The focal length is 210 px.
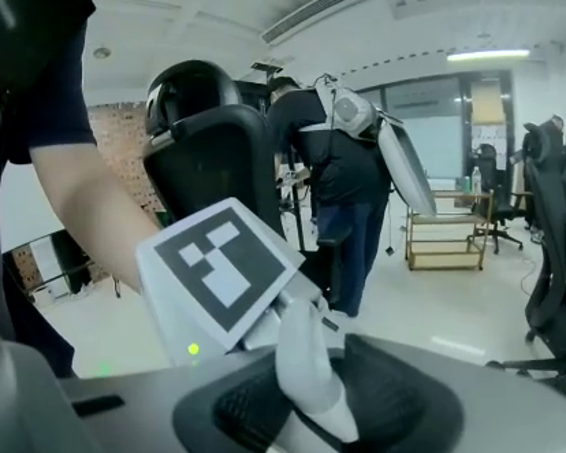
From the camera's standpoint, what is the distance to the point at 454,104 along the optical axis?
8.811 feet

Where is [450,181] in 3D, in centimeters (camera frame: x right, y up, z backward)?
(314.8, 90.4, -309.1)

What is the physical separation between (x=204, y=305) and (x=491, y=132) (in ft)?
15.320

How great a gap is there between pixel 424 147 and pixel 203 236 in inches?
179.99

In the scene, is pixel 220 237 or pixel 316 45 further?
pixel 316 45

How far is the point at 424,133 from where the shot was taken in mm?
3257

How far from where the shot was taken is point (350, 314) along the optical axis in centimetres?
117.3

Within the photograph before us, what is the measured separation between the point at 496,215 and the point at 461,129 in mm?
2496

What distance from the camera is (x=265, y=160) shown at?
43.2 centimetres

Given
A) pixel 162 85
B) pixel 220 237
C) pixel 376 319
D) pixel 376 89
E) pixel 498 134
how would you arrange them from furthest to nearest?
pixel 376 89 > pixel 498 134 > pixel 376 319 > pixel 162 85 > pixel 220 237

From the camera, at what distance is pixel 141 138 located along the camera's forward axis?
3.010m

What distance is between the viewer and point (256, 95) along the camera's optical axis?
1.495 meters

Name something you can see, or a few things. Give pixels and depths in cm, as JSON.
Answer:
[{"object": "wooden rack", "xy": [440, 233], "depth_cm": 194.6}]

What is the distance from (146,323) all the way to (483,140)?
17.753ft

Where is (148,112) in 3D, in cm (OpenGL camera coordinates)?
(-34.1, 27.6, -44.6)

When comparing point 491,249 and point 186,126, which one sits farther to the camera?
point 491,249

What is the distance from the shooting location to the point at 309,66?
3.160 metres

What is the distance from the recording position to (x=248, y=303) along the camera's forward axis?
105 millimetres
